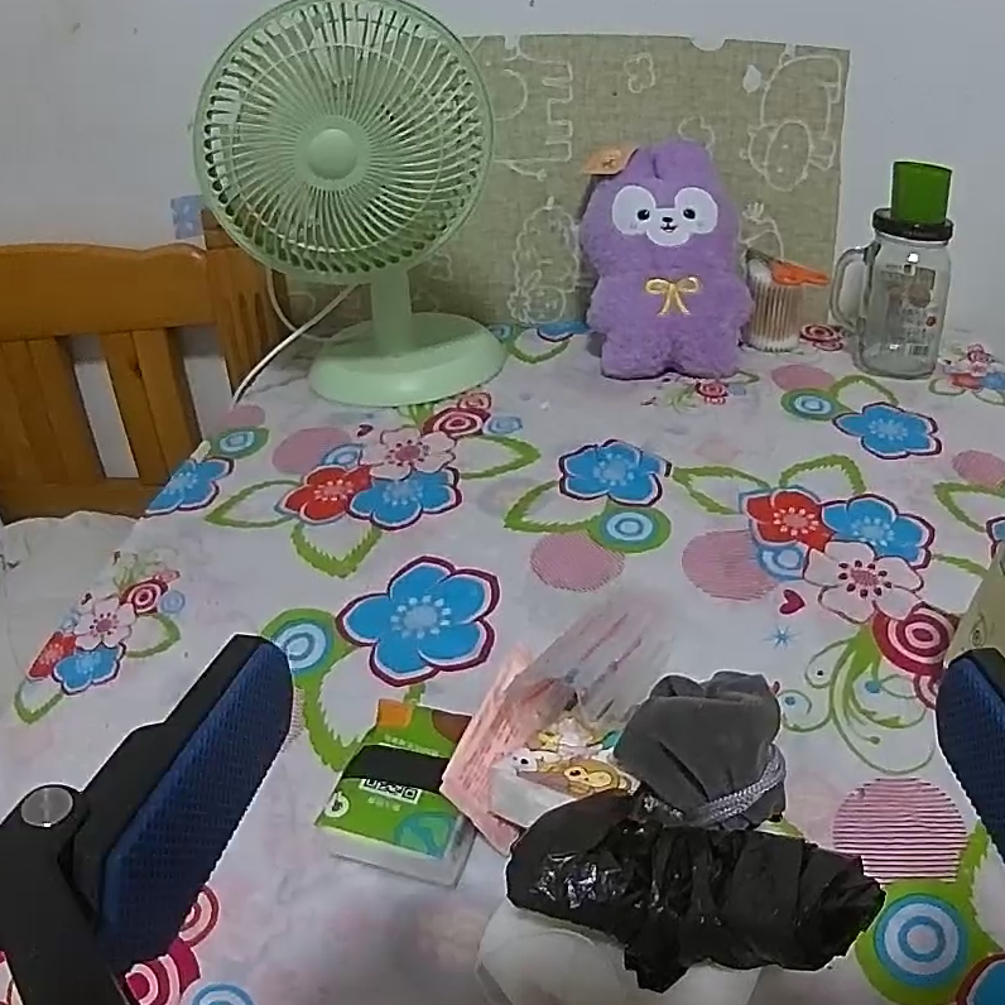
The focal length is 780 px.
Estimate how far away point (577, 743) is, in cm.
27.6
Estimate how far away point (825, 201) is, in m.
0.734
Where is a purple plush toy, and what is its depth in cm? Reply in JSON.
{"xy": [668, 304], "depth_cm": 63.2}
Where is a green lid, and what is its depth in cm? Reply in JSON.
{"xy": [921, 190], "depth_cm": 59.6}
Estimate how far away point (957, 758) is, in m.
0.096
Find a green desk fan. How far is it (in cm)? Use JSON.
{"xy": [346, 110], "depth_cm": 46.4}
